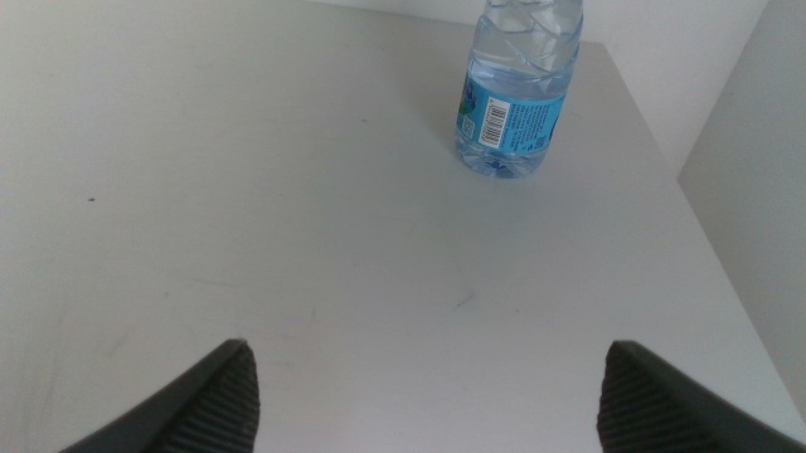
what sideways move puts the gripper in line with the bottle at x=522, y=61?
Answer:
6.3 cm to the right
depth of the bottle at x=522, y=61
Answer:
33.9 cm
